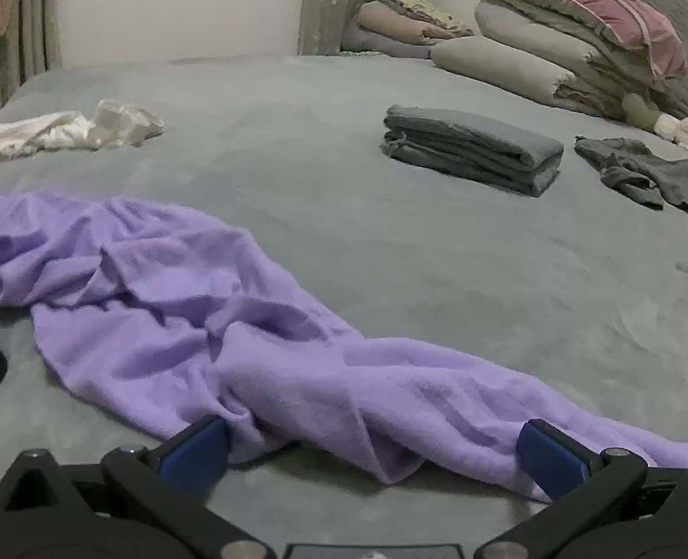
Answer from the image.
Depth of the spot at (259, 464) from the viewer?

From the viewpoint of this photo, the spot at (259, 464) is 0.148 metres away.

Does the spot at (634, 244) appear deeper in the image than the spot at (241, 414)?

yep

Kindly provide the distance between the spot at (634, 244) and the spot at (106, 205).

Measured in 3D, the distance from the spot at (634, 244) to the spot at (106, 205) is 0.445 metres.

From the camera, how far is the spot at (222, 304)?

The camera sees the spot at (222, 304) at a depth of 0.201 metres.

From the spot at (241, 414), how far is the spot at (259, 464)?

The spot at (241, 414) and the spot at (259, 464) are 0.019 metres apart.

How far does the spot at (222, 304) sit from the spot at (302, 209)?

The direct distance between the spot at (302, 209) and the spot at (222, 304) works out to 0.158 metres.

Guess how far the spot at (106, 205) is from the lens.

The distance from the camera to the spot at (106, 205) is 0.269 metres.

